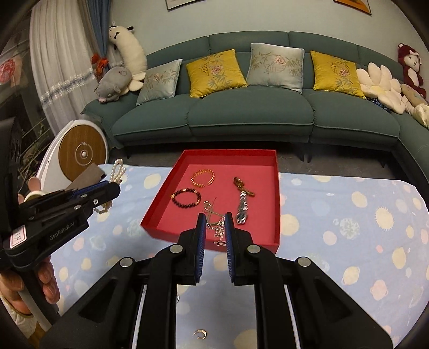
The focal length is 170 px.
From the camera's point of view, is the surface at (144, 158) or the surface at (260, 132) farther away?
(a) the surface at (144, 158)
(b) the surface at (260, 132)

(a)

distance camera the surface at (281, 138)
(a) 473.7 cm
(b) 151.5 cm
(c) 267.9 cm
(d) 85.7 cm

(d)

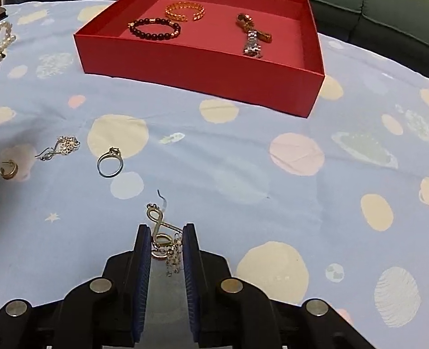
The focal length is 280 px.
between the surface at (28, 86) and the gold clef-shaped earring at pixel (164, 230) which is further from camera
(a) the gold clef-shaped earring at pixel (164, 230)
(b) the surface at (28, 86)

(b)

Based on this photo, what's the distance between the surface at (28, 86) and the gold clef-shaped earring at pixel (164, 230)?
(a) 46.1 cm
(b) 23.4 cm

(b)

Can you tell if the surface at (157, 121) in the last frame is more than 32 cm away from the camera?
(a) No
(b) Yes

(a)

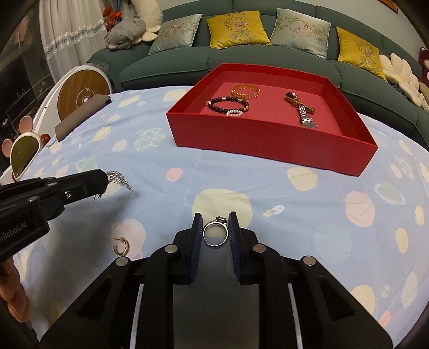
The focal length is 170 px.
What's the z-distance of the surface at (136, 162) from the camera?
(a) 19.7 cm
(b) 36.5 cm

(a)

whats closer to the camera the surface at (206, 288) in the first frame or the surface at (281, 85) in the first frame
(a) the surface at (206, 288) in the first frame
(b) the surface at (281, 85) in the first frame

(a)

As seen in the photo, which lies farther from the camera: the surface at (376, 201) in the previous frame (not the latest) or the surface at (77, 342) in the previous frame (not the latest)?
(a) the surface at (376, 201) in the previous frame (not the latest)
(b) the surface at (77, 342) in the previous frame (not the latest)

(a)

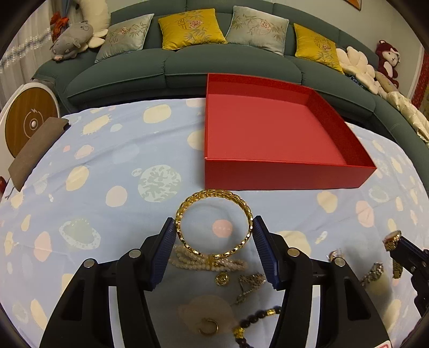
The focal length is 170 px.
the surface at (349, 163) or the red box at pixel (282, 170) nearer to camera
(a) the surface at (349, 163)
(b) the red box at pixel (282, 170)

(b)

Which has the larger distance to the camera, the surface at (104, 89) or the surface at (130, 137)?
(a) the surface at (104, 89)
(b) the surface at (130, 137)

(a)

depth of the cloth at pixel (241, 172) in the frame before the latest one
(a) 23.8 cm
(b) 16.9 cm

(b)

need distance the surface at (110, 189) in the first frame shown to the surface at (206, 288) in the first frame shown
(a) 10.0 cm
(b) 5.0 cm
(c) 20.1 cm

(c)

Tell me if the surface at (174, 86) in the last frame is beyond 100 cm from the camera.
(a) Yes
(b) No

(b)

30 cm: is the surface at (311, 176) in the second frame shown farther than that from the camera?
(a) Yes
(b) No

(b)

